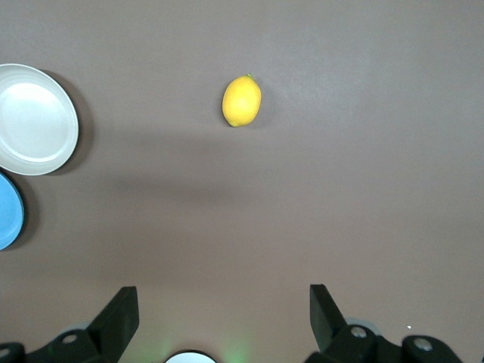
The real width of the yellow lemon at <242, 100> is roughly 7 centimetres.
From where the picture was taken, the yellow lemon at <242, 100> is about 49 centimetres away.
